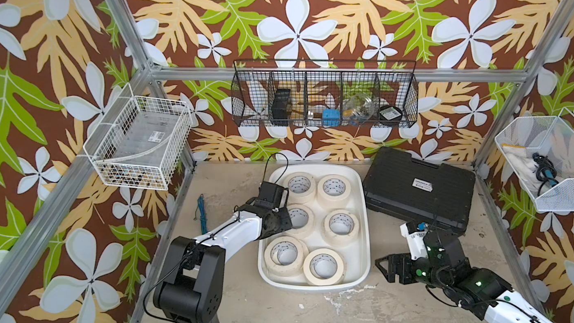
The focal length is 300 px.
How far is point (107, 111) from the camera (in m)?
0.768
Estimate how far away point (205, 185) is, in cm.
118.0
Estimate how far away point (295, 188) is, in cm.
112.6
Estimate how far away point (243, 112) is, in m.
1.005
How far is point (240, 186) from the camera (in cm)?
117.2
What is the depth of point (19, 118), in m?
0.547
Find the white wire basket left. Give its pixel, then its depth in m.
(136, 138), 0.805 m
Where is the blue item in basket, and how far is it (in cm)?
(331, 117), 96.9 cm
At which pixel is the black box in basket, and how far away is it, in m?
(281, 99), 1.018 m
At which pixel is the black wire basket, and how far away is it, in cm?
(276, 99), 101.5 cm
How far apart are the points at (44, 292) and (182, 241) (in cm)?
34.0
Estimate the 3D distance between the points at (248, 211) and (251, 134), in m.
0.574
